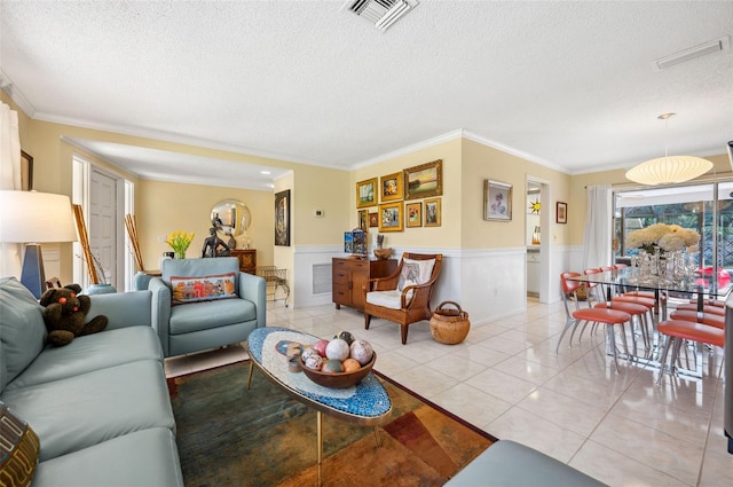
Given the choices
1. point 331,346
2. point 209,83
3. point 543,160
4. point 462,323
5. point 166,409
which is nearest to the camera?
point 166,409

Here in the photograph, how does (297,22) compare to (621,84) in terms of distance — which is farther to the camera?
(621,84)

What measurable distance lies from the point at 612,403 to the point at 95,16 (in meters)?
4.02

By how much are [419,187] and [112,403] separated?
366cm

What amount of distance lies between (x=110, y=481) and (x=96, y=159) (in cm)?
458

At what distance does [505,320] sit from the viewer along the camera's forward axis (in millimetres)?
4078

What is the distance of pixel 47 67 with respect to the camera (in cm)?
221

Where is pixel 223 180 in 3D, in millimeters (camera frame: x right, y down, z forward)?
(-2944, -1301, 6195)

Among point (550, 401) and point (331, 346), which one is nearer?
point (331, 346)

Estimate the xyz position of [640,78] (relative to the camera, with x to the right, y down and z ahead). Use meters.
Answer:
(2.17, -1.31, 2.38)

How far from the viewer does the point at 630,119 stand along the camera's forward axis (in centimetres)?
320

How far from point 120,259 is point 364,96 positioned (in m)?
4.64

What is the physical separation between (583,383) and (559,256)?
368cm

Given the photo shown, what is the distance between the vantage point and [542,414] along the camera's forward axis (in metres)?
1.93

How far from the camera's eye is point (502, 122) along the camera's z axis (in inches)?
130

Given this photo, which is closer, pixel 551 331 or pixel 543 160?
pixel 551 331

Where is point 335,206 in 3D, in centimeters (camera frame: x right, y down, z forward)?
(-55, -64, 520)

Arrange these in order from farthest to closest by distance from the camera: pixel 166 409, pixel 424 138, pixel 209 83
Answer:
1. pixel 424 138
2. pixel 209 83
3. pixel 166 409

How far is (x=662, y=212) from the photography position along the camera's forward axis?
4.93 meters

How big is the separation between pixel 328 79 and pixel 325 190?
108 inches

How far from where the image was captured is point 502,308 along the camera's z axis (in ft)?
13.7

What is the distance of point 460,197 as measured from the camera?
362cm

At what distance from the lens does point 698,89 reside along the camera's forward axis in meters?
2.54
